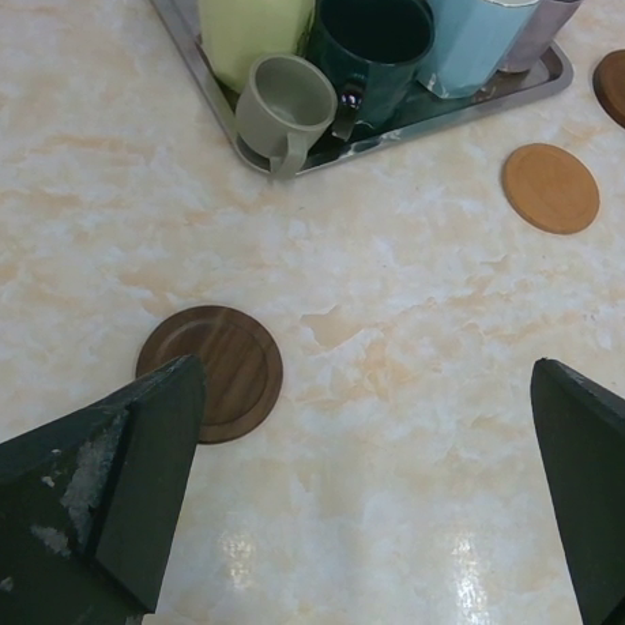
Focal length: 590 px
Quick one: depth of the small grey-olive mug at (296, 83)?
Estimated at 43.1 cm.
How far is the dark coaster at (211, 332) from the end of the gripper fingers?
approx 25.2 cm
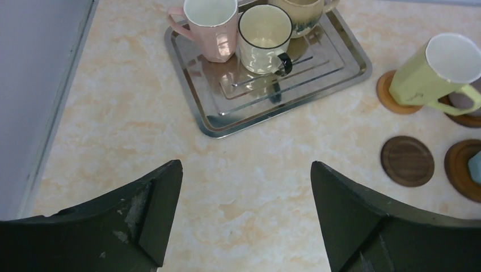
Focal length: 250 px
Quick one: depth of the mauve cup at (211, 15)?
Estimated at 39.6 cm.
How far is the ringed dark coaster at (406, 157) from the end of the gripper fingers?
approx 38.8 cm
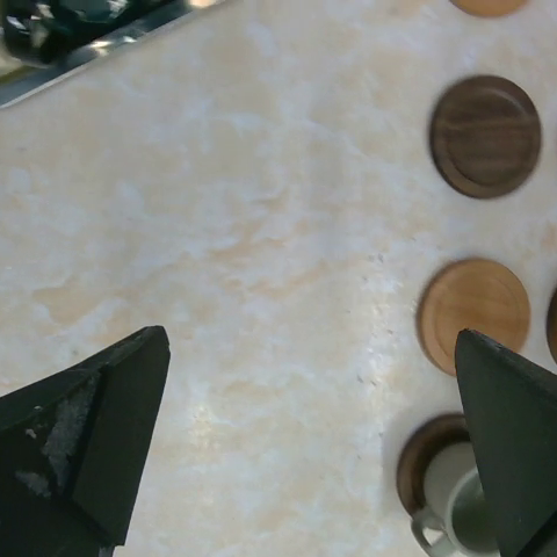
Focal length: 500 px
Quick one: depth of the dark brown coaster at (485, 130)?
Estimated at 36.5 cm.
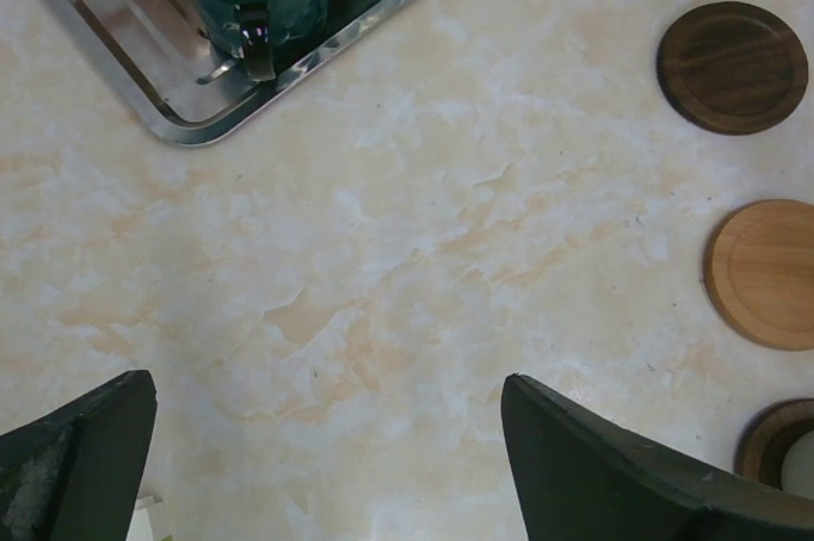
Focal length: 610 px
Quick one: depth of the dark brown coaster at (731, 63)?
Estimated at 37.4 cm.
